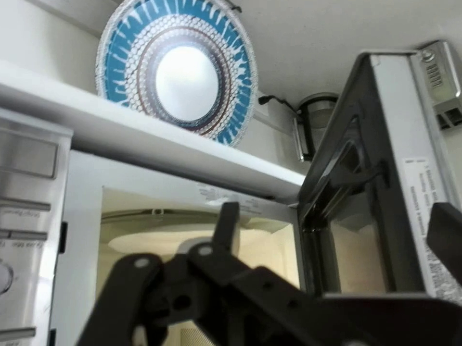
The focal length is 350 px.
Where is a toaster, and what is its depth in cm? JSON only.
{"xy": [446, 86], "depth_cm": 94.3}
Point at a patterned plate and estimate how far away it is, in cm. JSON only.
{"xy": [179, 72], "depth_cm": 80.8}
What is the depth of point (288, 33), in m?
0.95
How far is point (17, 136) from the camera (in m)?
0.25
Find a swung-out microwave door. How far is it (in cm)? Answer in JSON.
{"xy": [378, 192], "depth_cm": 22.1}
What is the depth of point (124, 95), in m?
0.71
